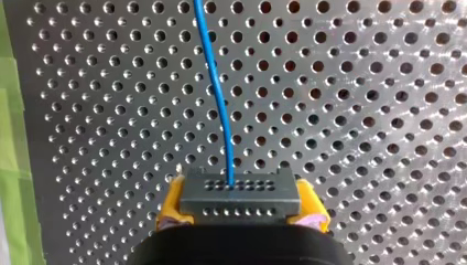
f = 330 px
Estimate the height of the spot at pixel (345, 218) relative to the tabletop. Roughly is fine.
Around 0 cm.
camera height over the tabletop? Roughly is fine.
Around 26 cm.
